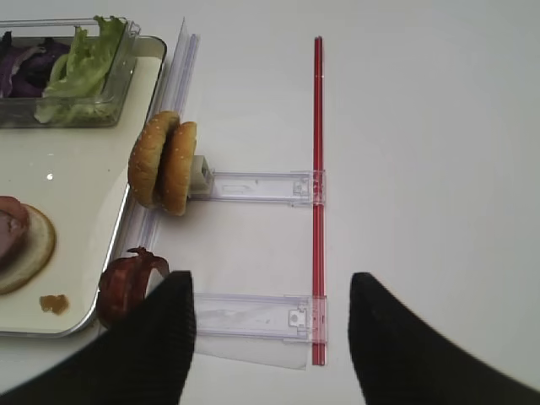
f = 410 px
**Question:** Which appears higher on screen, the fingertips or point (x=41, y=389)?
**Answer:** The fingertips

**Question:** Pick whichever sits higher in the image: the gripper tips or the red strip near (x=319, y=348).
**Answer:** The gripper tips

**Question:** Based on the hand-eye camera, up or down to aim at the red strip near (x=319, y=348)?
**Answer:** Down

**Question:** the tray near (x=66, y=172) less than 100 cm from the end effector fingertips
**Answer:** Yes

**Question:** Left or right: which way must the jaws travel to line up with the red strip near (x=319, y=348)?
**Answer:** Right

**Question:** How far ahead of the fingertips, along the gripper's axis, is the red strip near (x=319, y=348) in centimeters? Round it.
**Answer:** 16 cm

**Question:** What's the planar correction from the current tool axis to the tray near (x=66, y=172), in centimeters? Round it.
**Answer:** Left 22 cm, down 7 cm

